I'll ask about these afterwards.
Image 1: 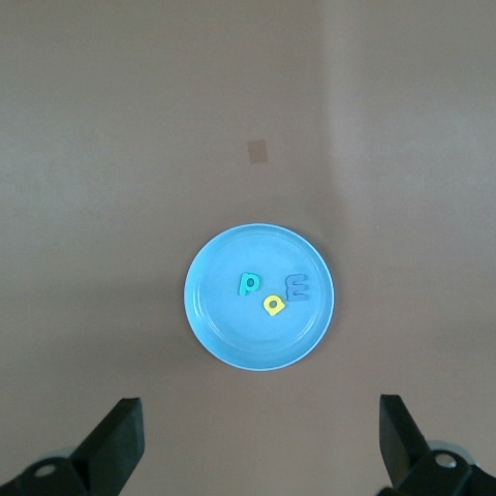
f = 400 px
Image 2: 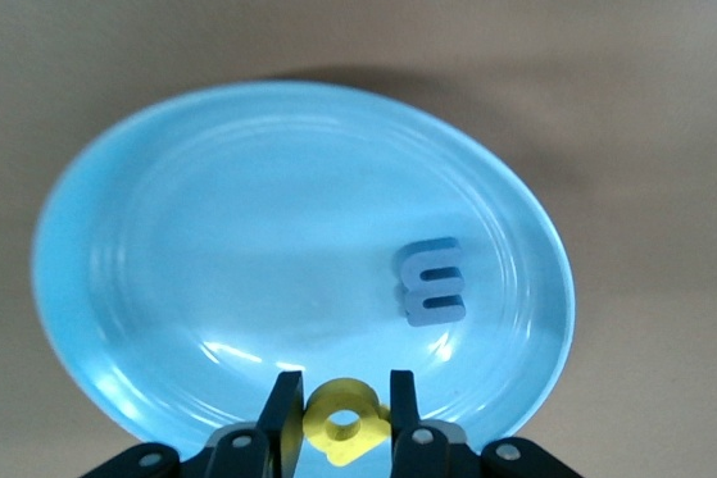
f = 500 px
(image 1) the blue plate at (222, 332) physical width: 19.9 cm
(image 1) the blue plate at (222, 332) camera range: 54.9 cm
